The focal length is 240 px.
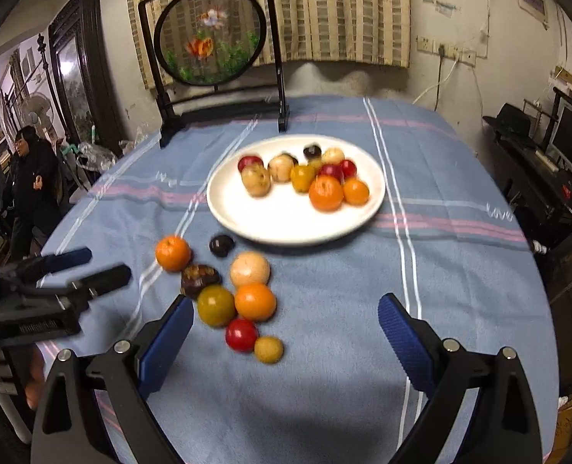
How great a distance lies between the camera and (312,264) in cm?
26.5

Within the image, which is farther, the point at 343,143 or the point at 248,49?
the point at 248,49

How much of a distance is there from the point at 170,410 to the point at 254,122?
634mm

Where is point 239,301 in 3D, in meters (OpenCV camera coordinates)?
(-0.043, 0.065, 0.211)

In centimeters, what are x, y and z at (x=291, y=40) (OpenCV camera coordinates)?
(2.5, -88.1, 82.2)

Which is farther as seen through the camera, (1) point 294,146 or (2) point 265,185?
(1) point 294,146

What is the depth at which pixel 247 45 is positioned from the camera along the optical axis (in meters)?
0.434

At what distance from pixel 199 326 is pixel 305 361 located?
0.376 feet

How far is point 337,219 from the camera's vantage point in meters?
0.303

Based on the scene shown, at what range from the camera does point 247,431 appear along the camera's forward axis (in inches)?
5.82

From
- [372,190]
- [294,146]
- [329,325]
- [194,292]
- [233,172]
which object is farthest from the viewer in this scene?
[294,146]

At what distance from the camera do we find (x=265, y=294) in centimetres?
21.5

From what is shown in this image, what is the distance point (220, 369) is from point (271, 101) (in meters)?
0.587

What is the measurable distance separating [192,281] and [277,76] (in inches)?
19.73

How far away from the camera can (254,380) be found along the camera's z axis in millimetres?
182

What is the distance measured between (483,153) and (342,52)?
3.285 feet

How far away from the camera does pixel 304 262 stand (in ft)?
0.880

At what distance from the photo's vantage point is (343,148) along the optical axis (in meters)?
0.385

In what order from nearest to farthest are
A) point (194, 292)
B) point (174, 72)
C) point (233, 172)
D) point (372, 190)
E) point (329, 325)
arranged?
point (329, 325) < point (194, 292) < point (372, 190) < point (233, 172) < point (174, 72)

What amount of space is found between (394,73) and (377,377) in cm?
123.0

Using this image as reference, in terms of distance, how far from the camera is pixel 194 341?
21.2 cm

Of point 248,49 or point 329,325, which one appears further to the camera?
point 248,49

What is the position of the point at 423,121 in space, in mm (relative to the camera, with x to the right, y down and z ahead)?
(353, -285, 484)
